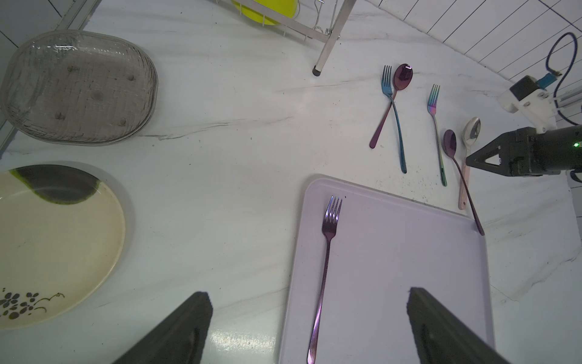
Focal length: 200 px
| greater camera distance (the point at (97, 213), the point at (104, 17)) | the point at (104, 17) |
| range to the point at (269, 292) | 274 millimeters |
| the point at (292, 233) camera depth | 301 millimeters |
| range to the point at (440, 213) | 395 millimeters |
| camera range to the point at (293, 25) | 294 millimeters |
